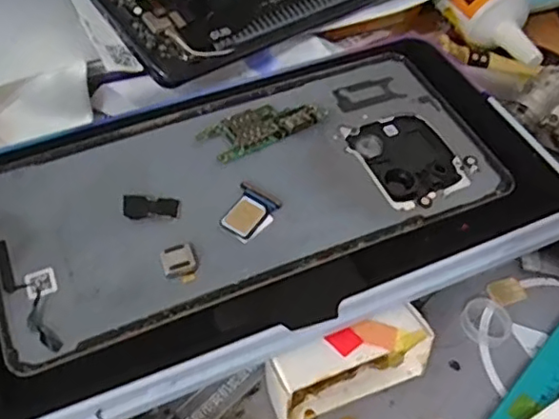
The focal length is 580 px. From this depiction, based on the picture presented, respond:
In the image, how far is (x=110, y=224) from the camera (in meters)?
0.176

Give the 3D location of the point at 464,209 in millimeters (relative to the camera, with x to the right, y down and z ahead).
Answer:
(59, 0, 188)

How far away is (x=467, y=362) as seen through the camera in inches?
7.58

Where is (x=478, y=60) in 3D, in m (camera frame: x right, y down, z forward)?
(0.088, -0.066, 0.262)

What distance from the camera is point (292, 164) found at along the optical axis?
193 millimetres

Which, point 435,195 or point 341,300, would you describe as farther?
point 435,195

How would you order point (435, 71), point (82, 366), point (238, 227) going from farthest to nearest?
point (435, 71)
point (238, 227)
point (82, 366)

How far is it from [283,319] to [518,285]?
0.101m

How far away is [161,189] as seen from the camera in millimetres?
185

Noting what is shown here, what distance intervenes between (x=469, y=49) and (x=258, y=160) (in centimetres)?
12.7

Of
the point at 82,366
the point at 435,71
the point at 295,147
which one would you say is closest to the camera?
the point at 82,366

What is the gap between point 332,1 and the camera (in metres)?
0.239

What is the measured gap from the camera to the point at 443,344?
7.69 inches

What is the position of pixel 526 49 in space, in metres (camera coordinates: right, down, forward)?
(0.104, -0.068, 0.253)

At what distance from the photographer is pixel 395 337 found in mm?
170

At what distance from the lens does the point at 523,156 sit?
0.660 feet

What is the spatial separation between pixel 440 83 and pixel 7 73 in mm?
156

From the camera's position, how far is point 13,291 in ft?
0.529

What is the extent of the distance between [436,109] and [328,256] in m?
0.078

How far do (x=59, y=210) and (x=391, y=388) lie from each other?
117mm

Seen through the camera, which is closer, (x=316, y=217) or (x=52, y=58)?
(x=316, y=217)

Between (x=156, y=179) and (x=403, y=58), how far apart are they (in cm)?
10.8

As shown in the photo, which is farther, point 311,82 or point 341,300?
point 311,82
